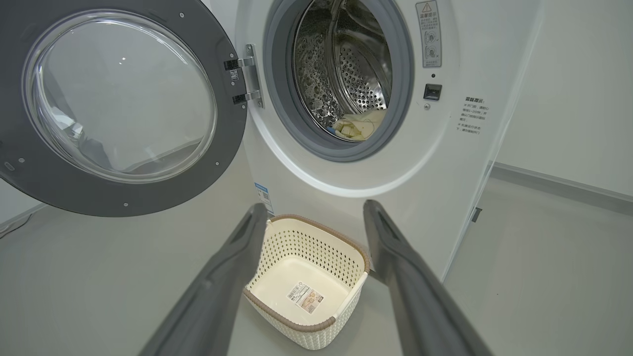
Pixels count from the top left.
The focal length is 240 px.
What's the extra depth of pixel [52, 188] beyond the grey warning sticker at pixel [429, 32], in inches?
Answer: 3.0 inches
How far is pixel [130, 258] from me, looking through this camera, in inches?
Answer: 29.8 inches
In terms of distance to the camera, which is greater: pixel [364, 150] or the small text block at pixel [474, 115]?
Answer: pixel [364, 150]
